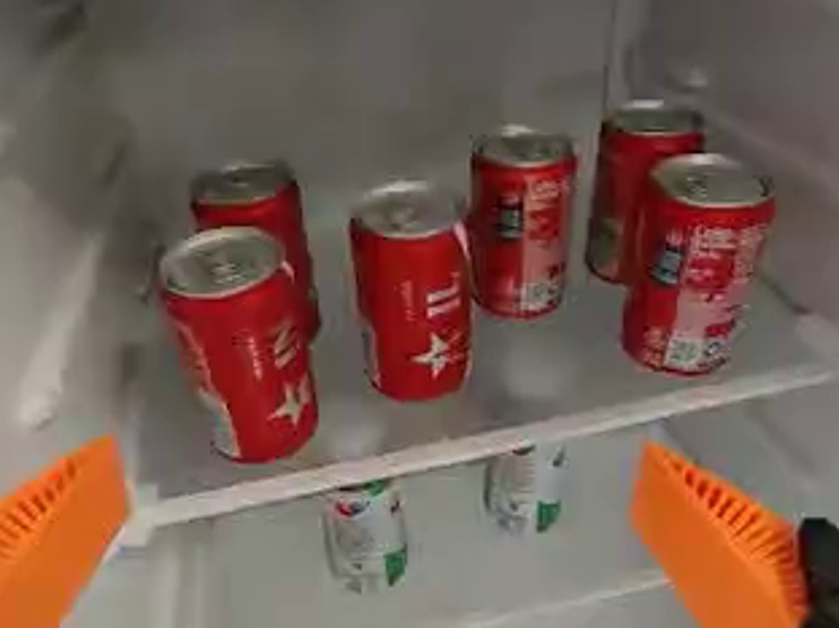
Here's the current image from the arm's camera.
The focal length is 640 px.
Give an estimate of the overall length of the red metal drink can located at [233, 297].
11.2 cm.

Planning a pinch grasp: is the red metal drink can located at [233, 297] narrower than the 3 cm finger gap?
No.

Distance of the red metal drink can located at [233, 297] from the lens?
26.1 cm.

